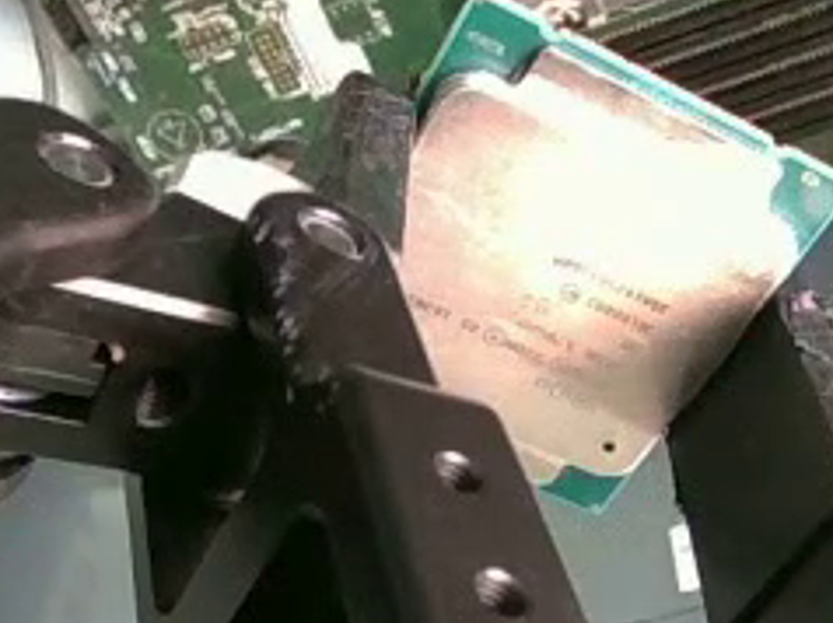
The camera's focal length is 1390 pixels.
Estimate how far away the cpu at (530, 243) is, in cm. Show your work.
Actual size ≈ 3.9 cm
Endpoints: (412, 180), (726, 348)
Apparent size = sqrt((726 - 412)^2 + (348 - 180)^2) = 356 px
Depth = focal length * actual size / apparent size = 1390 * 3.9 / 356 = 15.2 cm
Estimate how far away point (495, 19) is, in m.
0.138
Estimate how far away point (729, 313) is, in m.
0.148
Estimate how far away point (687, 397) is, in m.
0.152
